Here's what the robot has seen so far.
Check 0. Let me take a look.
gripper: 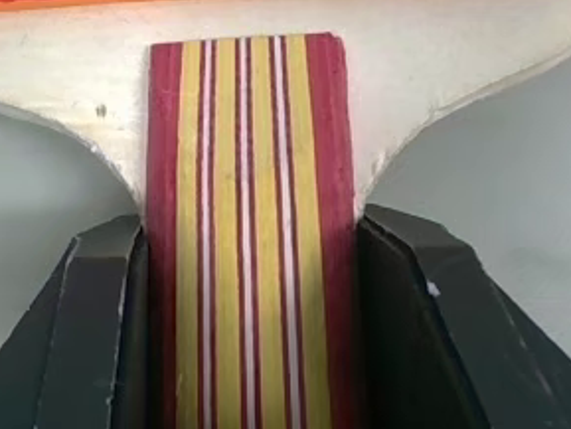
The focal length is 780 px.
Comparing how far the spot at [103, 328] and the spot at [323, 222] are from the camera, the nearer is the spot at [103, 328].
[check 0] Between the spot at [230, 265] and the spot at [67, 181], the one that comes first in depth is the spot at [230, 265].
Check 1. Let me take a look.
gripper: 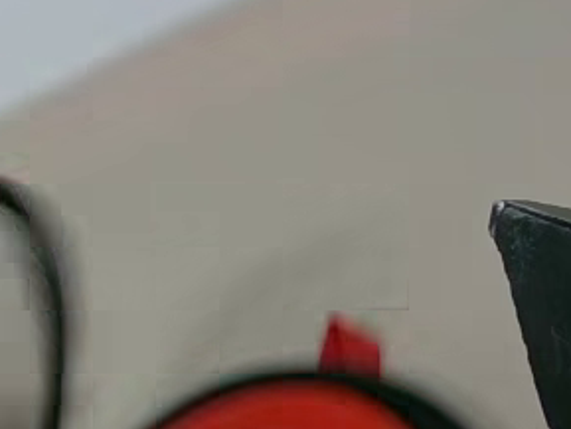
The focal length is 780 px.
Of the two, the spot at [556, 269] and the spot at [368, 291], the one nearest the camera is the spot at [556, 269].
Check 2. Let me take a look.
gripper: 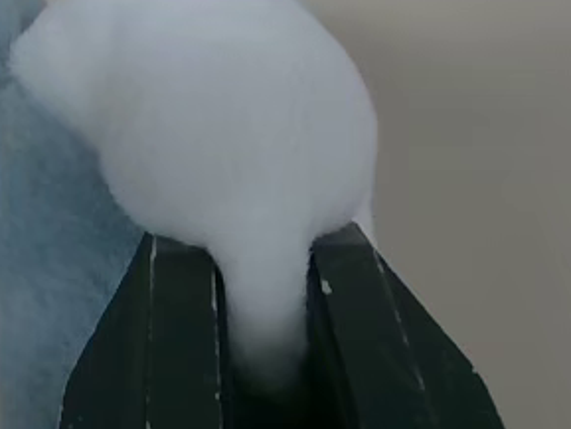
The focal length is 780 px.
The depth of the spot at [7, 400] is 4.1 inches.
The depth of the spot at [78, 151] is 3.5 inches.
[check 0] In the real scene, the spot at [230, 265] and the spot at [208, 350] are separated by 0.4 inches, point to point.
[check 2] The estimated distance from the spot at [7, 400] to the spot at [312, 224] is 2.2 inches.
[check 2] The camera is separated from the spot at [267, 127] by 3.0 inches.
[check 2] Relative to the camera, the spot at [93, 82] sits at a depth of 3.3 inches.
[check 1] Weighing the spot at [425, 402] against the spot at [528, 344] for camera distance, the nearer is the spot at [528, 344].
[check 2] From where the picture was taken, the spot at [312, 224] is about 3.0 inches away.
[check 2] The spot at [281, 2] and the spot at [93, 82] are 0.9 inches apart.
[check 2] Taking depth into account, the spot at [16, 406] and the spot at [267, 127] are 2.2 inches apart.
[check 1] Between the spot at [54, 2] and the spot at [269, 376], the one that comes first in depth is the spot at [269, 376].
